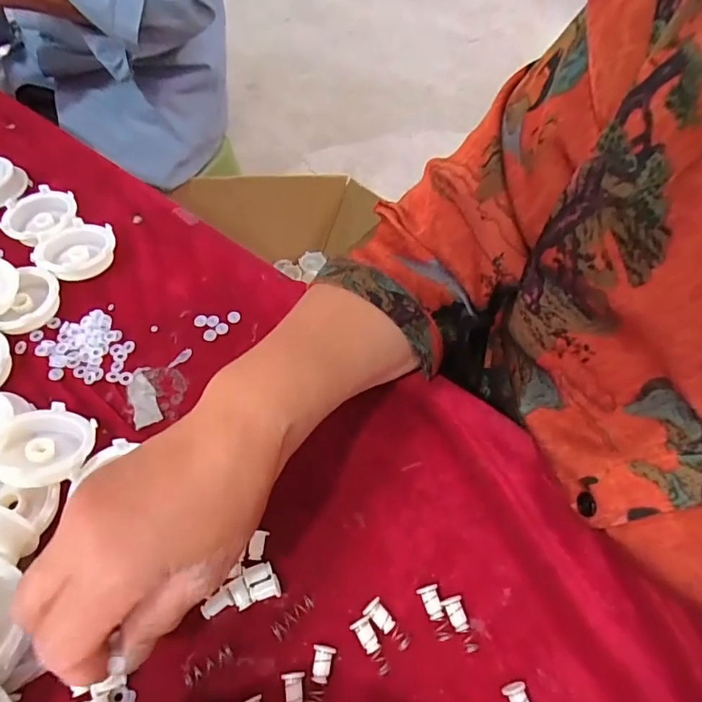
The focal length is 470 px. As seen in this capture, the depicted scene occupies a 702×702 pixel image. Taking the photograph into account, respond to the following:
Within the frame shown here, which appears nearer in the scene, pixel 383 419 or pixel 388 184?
pixel 383 419

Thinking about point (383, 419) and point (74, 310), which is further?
point (74, 310)

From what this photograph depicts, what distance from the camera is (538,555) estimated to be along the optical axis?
0.27 meters

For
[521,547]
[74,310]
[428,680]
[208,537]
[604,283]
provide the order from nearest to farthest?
[208,537], [604,283], [428,680], [521,547], [74,310]

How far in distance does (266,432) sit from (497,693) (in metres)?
0.17

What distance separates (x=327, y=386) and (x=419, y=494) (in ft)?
0.31

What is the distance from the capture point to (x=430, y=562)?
26.6 cm

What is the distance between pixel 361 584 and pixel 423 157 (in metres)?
1.45

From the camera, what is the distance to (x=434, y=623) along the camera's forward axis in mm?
248

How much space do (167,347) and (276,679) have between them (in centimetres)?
22.0

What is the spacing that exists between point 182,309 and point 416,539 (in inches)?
9.14

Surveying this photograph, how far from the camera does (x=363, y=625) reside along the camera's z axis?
0.24 m

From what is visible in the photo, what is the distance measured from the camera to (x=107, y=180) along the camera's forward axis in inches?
16.87

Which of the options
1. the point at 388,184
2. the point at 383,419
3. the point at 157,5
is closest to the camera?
the point at 383,419

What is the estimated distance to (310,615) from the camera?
9.80 inches

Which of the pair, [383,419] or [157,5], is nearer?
[383,419]

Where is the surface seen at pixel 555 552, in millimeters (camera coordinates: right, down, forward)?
(115, 114, 272)

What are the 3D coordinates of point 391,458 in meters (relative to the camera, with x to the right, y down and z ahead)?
(0.025, 0.069, 0.298)

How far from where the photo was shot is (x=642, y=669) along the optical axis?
0.803ft

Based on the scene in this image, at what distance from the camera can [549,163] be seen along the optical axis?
0.772 ft

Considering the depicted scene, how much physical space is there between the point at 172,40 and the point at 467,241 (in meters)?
0.56

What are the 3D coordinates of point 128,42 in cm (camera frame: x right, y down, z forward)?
(-27.6, -38.0, 57.6)

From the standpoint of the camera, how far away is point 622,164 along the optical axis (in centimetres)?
18.7
